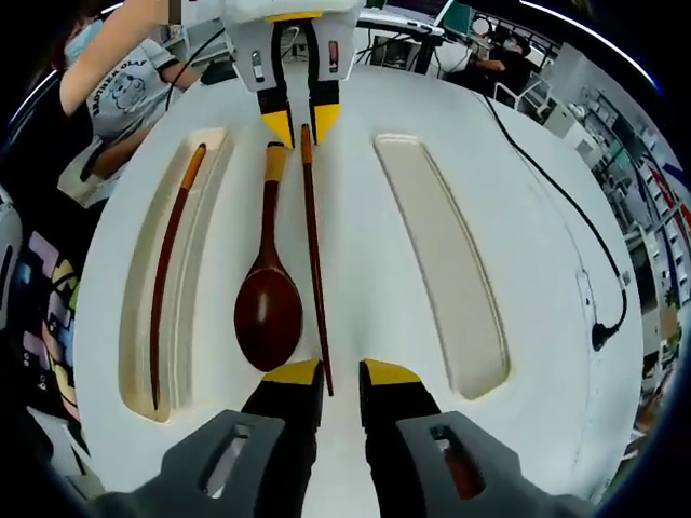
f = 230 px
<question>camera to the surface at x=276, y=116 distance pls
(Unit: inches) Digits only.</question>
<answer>5.9</answer>
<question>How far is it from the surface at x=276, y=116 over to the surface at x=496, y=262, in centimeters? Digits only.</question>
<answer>21.6</answer>
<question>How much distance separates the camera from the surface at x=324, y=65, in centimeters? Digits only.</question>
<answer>12.0</answer>
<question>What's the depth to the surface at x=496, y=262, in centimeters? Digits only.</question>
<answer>16.1</answer>
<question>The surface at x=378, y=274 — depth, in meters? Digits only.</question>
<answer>0.147</answer>
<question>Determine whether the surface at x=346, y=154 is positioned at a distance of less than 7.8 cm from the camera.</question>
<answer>No</answer>
